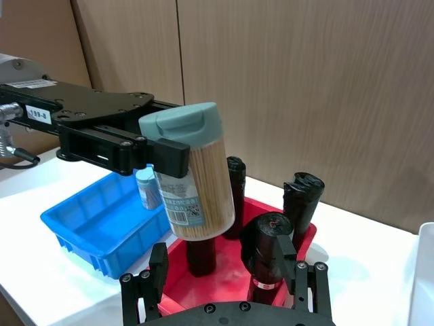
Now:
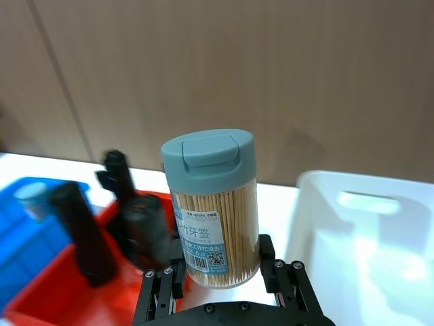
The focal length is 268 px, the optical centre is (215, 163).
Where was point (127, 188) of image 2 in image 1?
[238, 194]
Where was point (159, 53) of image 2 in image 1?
[284, 70]
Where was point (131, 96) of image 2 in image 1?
[243, 103]
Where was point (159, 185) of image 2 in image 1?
[249, 191]
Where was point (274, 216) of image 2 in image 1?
[369, 252]
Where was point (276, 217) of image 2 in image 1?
[371, 254]
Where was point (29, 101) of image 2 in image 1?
[147, 91]
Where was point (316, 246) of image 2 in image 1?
[418, 298]
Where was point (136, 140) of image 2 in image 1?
[236, 144]
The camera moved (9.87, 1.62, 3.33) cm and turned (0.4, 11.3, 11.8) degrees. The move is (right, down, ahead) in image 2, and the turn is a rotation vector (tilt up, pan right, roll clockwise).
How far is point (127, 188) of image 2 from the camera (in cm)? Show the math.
In image 1: (238, 194)
Lens distortion: small
Without the rotation = (238, 194) rotated by (-0.4, -11.3, -11.8) degrees = (191, 196)
Disparity in x = 191 - 127 = 64 px
Pixels from centre = 191 - 215 = -24 px
Depth = (focal length × move right - pixels from centre × move ahead) / disparity = (268 × 9.87 - (-24) × 3.33) / 64 = (2645.16 - (-79.92)) / 64 = 2725.08 / 64 = 42.6 cm
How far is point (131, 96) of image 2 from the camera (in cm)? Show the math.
In image 1: (243, 103)
Lens distortion: small
Without the rotation = (243, 103) rotated by (-0.4, -11.3, -11.8) degrees = (178, 106)
Disparity in x = 178 - 131 = 47 px
Pixels from centre = 178 - 215 = -37 px
Depth = (focal length × move right - pixels from centre × move ahead) / disparity = (268 × 9.87 - (-37) × 3.33) / 47 = (2645.16 - (-123.21)) / 47 = 2768.37 / 47 = 58.9 cm
